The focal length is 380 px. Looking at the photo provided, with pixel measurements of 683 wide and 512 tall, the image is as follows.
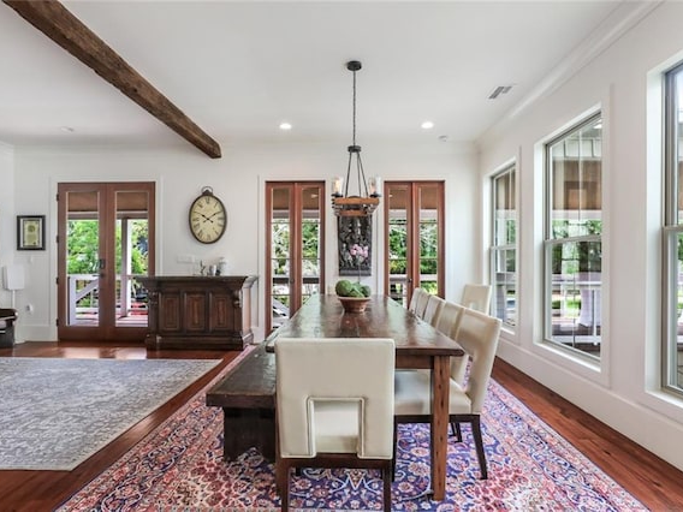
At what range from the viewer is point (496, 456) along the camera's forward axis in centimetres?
226

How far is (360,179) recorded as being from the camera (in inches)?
215

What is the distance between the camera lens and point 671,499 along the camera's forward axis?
1849mm

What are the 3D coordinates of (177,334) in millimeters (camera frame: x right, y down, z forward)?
(-2192, 1052, 5056)

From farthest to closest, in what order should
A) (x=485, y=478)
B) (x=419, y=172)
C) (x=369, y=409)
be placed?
(x=419, y=172) → (x=485, y=478) → (x=369, y=409)

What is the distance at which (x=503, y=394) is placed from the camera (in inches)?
130

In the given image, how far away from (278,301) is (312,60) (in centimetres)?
341

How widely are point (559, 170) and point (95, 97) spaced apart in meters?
4.65

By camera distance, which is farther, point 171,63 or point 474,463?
point 171,63

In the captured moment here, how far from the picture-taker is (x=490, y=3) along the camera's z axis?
7.91ft

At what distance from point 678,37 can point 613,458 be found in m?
2.47

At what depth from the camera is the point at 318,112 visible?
4.26m

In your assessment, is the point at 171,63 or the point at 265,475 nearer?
the point at 265,475

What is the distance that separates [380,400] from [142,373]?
332 centimetres

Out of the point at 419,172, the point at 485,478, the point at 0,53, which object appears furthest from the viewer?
the point at 419,172

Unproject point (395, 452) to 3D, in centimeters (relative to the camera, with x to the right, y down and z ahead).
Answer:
(28, 104, 201)

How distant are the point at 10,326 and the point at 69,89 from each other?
3525mm

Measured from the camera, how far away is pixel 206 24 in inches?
103

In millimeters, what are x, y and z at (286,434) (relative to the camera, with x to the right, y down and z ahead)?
(-233, 760, 1612)

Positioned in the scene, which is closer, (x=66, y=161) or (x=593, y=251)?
(x=593, y=251)

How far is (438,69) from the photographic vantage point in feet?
10.7

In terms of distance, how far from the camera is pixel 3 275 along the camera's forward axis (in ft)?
17.6

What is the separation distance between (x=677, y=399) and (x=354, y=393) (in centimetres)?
206
